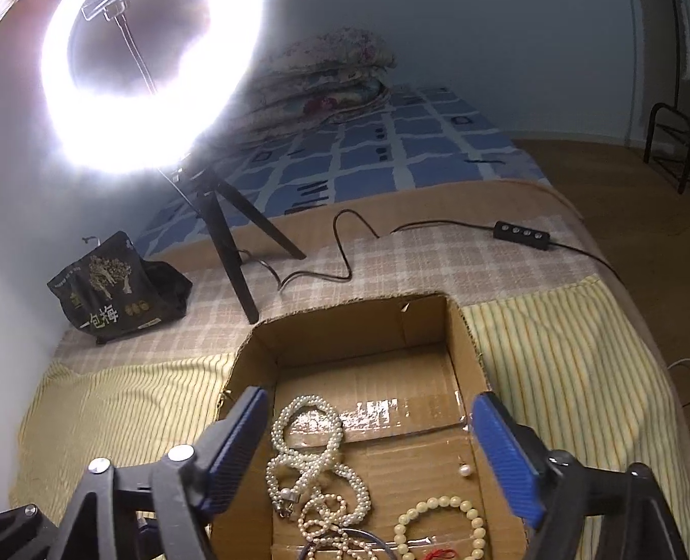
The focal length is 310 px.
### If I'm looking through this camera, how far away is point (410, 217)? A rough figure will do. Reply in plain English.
41 centimetres or so.

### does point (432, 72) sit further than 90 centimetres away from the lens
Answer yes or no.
Yes

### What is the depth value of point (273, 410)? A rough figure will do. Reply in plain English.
I'd estimate 25 centimetres.

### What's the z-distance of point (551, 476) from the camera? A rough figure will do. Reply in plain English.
Roughly 5 centimetres.

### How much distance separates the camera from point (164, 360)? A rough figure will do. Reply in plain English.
Point (164, 360) sits about 34 centimetres away.

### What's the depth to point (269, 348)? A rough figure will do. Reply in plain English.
Its depth is about 26 centimetres.

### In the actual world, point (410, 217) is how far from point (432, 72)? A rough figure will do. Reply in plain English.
approx 121 centimetres

